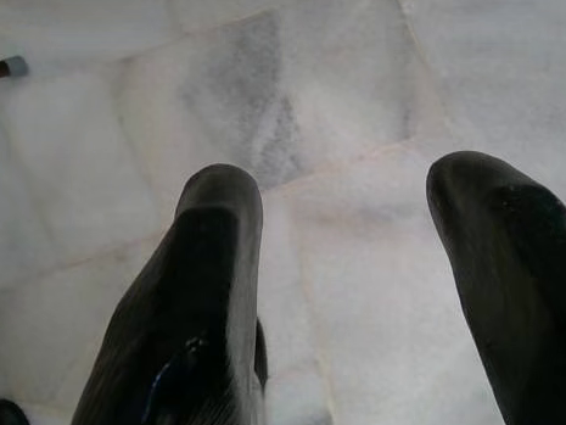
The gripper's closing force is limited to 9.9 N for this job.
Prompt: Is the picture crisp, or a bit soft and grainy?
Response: A bit soft and grainy

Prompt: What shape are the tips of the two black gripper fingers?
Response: The tips are rounded and blunt.

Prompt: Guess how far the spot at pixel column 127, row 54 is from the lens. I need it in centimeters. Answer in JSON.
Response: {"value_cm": 69.2}

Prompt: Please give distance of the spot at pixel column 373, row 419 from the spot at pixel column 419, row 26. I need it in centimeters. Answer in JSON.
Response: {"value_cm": 54.7}

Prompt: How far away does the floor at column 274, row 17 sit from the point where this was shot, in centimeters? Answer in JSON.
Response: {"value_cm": 69.8}

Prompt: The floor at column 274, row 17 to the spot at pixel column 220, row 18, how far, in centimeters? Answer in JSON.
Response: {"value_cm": 7.7}

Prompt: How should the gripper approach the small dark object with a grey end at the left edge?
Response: Move left first, then grip it gently

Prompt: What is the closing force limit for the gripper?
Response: 9.9 N

